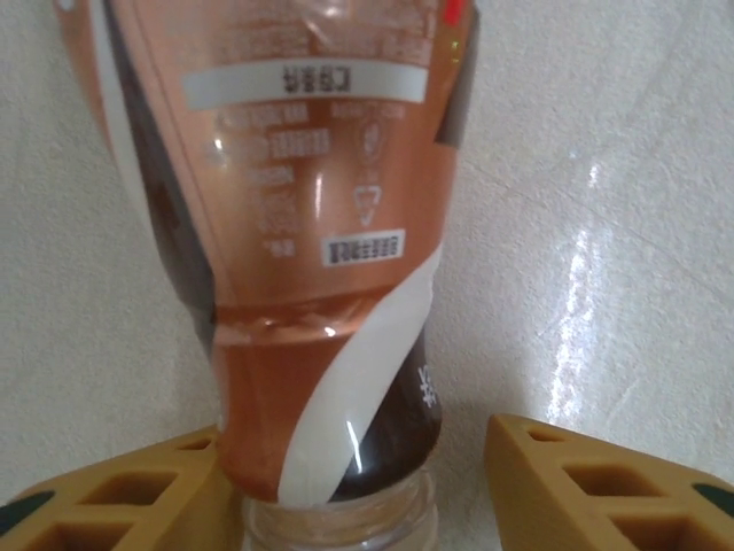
Query: From the camera, how far is the spot at 79,243? (in inches) Reply in plain English.
Result: 3.7 inches, roughly.
Query: What is the distance between the camera and the spot at 88,463? (in inches) Reply in plain English.
Result: That's 3.7 inches.
Query: Straight-line distance, the spot at 88,463 to the spot at 357,510? (in inches) Reply in plain English.
Result: Straight line: 2.6 inches.
